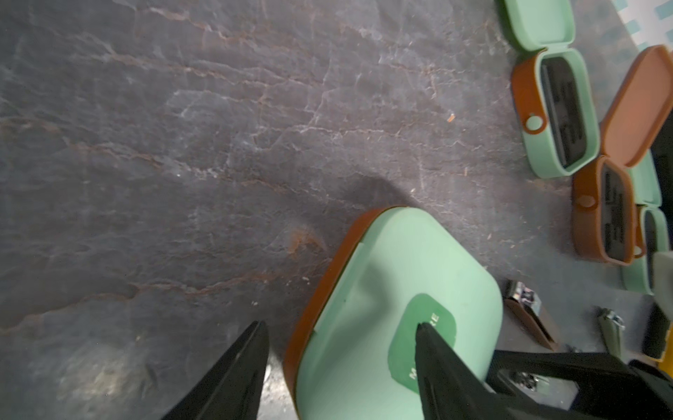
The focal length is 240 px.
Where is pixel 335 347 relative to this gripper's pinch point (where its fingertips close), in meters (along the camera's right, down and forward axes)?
(-0.002, 0.004, 0.000)

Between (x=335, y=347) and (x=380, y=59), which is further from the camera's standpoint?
(x=380, y=59)

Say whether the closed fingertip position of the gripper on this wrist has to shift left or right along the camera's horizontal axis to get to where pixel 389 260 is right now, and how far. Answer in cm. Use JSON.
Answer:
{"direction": "right", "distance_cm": 2.3}

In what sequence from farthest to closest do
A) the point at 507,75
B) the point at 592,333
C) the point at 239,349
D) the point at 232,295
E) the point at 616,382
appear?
the point at 592,333 → the point at 507,75 → the point at 616,382 → the point at 232,295 → the point at 239,349

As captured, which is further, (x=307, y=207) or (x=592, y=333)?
(x=592, y=333)

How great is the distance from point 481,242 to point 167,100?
213mm

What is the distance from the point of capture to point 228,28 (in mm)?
110

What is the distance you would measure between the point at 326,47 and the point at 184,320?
0.471ft

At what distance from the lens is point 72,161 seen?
3.31 inches

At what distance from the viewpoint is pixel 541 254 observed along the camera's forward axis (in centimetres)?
22.2

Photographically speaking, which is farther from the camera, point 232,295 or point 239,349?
point 232,295

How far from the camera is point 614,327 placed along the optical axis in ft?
0.857

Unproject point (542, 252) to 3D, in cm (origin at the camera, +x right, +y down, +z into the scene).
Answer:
(19.3, 4.3, 22.3)

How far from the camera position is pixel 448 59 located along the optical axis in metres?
0.178

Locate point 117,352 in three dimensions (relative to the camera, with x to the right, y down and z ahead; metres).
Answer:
(-0.082, 0.051, 0.086)

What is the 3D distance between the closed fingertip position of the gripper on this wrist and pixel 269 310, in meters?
0.037

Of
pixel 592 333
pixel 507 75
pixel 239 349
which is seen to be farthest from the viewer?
pixel 592 333

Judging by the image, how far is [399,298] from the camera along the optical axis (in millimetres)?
110

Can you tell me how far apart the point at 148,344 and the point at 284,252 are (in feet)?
0.198

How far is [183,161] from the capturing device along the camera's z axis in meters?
0.099

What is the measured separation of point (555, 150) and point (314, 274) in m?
0.245

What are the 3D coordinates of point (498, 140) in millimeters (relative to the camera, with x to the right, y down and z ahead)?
(137, -51, 201)

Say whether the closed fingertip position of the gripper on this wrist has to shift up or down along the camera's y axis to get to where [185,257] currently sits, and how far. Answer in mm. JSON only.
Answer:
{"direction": "up", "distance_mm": 30}

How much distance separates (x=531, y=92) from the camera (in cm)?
20.1

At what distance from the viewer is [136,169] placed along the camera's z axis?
0.092m

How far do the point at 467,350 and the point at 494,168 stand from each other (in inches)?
5.40

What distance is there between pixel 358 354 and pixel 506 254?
165 millimetres
